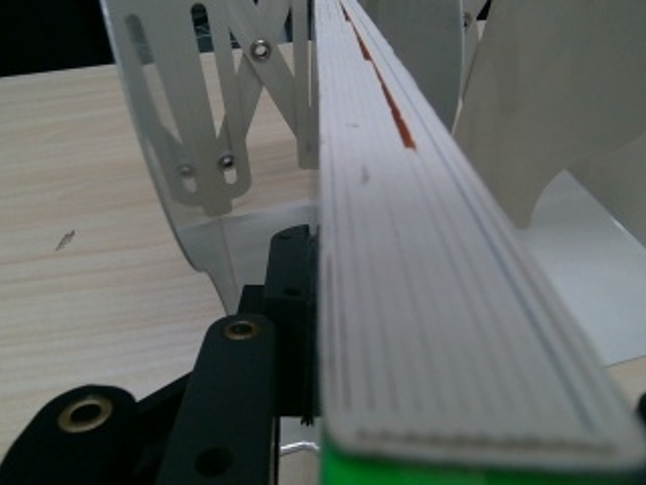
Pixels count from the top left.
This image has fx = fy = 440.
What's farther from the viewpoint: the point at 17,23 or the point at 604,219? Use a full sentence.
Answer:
Depth comparison of the point at 17,23 and the point at 604,219: the farther is the point at 17,23.
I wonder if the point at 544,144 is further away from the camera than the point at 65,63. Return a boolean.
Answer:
False
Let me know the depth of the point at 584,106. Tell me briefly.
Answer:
The depth of the point at 584,106 is 169 mm.
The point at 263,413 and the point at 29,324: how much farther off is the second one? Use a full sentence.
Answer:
The point at 29,324 sits deeper in the scene than the point at 263,413, by 145 mm.
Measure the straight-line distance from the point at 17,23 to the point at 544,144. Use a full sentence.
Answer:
The distance of the point at 17,23 from the point at 544,144 is about 1369 mm.
